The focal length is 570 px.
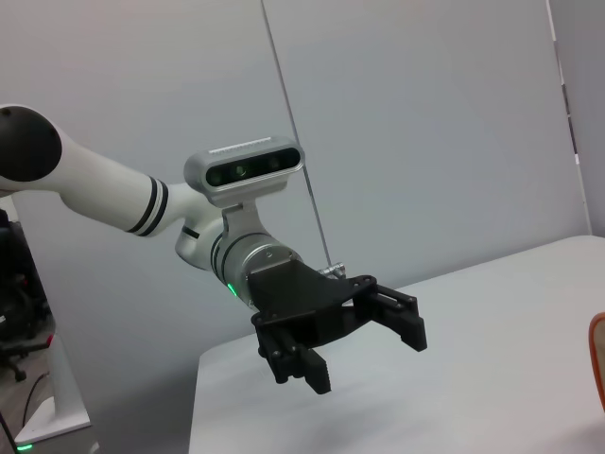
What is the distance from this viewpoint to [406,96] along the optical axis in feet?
2.85

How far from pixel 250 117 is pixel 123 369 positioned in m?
0.43

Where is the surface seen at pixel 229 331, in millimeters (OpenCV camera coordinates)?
(-125, 162, 898)

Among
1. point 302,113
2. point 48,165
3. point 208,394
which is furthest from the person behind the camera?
point 302,113

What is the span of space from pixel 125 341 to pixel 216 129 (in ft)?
1.16

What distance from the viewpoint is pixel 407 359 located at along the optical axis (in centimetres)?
66.3

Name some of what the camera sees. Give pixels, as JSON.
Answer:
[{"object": "bag", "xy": [600, 359]}]

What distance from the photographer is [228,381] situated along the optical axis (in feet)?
2.42

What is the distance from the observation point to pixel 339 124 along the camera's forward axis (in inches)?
34.12

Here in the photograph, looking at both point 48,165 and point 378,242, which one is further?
point 378,242

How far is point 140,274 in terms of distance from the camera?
86.7 centimetres

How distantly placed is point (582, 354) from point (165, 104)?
0.62 metres

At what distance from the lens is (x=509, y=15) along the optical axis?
862 mm

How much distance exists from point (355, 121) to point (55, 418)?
2138 millimetres

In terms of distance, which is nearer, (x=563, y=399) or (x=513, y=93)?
(x=563, y=399)

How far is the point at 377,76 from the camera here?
2.814 ft

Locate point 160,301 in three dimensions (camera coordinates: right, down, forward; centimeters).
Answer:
(-22.7, 11.1, 87.8)

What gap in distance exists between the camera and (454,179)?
90.4 cm
